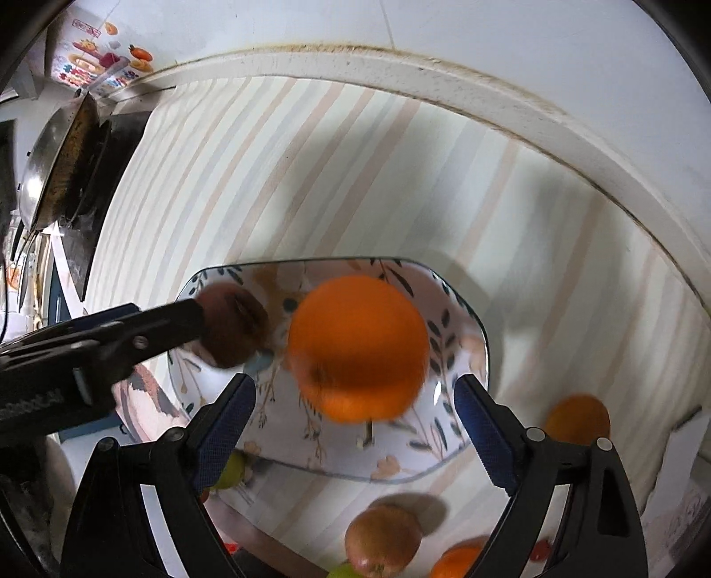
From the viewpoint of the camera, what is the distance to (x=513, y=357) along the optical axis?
168 mm

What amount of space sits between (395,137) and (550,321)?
187mm

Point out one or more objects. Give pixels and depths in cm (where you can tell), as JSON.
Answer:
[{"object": "metal pan", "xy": [58, 155]}, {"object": "small orange", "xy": [577, 418]}, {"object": "dark red apple", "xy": [231, 329]}, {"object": "big orange", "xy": [360, 347], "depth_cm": 11.4}, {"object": "pale red apple", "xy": [381, 537], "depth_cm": 14.3}, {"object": "raised white ledge", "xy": [489, 98], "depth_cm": 14.5}]

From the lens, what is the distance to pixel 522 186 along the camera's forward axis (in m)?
0.167

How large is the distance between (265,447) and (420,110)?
311mm

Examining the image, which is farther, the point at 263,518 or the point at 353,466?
the point at 263,518

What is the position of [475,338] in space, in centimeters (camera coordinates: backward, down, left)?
(-15.3, 2.2, -7.3)

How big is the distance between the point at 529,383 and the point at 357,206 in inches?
7.33

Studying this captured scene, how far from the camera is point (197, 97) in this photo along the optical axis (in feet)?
0.881

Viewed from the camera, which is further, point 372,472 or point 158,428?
point 158,428

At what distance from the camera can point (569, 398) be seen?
0.139 m

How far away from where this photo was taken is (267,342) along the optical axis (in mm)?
211

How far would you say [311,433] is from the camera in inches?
7.73

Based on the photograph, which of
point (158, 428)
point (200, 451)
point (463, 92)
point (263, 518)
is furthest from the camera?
point (158, 428)

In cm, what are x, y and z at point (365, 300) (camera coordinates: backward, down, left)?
(-12.3, -0.1, -0.5)

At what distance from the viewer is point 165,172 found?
274 mm

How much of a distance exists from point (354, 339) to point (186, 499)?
8.8 cm

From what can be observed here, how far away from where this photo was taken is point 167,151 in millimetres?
277
